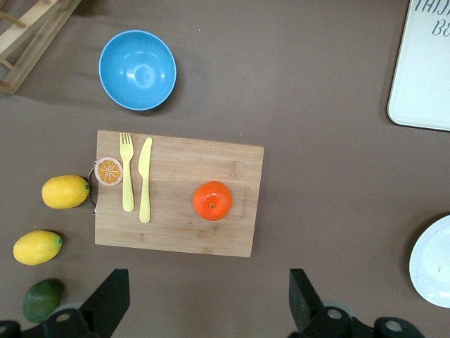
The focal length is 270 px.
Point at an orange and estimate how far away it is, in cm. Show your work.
Location: (213, 197)
Edge pixels: (198, 215), (226, 186)
Size in pixels = sqrt((226 - 198)^2 + (215 - 186)^2) = 40 px
True size: about 7.5 cm
Depth = focal length * true size / size in pixels = 270 * 7.5 / 40 = 50.6 cm
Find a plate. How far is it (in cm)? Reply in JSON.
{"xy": [430, 255], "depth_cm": 60.3}
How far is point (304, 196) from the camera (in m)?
0.580
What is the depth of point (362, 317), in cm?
63.1
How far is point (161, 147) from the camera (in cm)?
53.9
